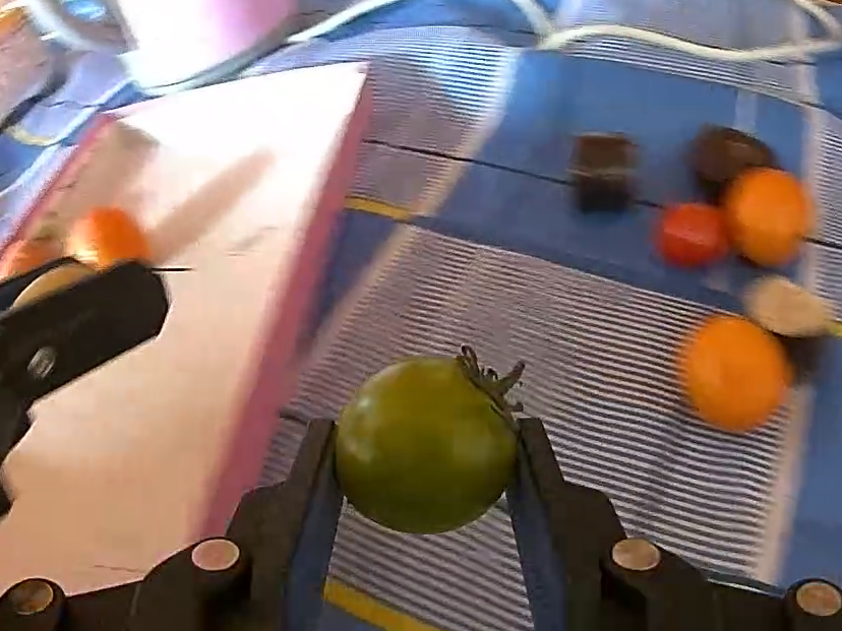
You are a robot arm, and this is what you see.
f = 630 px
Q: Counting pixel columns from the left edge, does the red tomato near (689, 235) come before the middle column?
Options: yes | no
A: no
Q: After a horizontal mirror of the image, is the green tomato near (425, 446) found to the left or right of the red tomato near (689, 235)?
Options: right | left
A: right
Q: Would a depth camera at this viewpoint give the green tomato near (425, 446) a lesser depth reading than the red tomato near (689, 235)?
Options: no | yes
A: yes
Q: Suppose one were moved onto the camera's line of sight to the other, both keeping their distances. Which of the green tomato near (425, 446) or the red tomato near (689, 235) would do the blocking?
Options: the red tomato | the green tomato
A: the green tomato
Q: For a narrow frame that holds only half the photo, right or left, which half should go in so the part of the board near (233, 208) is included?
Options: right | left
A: left
